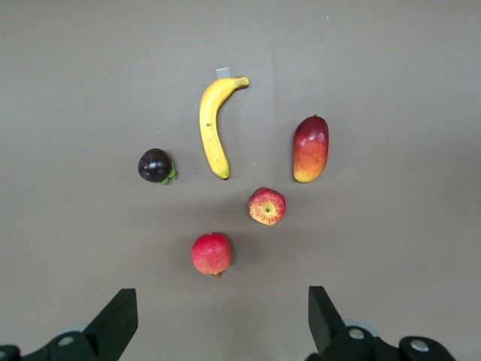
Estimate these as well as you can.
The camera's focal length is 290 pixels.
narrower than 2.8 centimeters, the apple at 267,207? nope
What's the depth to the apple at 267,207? 52.4 centimeters
